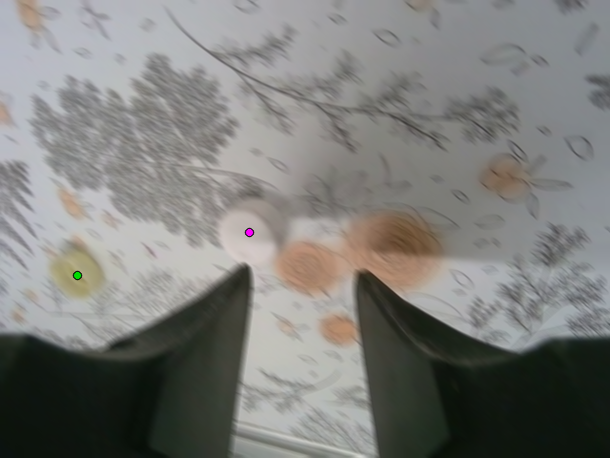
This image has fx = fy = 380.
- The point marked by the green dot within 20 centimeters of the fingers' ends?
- Yes.
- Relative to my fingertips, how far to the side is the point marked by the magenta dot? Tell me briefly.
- Roughly 2.3 centimeters left for the point marked by the magenta dot.
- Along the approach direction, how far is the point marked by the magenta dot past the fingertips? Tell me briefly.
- About 2.3 centimeters.
